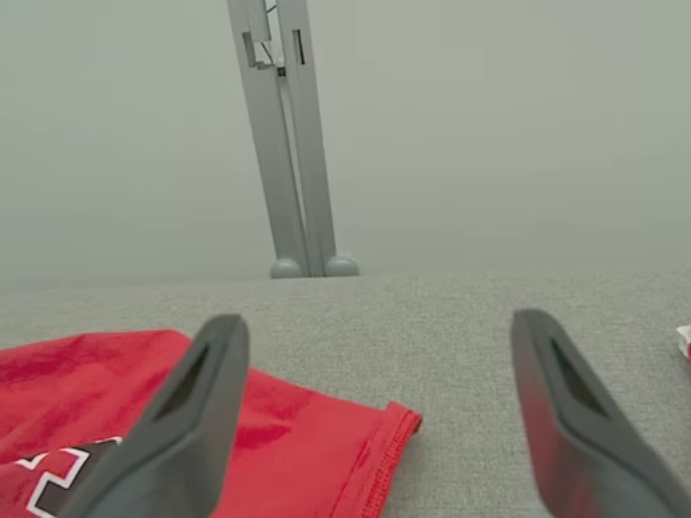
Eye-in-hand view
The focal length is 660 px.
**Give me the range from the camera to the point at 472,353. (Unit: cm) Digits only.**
37.6

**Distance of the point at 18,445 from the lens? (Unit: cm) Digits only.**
30.8

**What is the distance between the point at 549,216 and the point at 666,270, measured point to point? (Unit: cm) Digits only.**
29.3

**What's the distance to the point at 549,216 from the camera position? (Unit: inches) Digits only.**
29.2

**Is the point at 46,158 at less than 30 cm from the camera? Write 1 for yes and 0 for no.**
0

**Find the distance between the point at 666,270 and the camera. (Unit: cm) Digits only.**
45.4

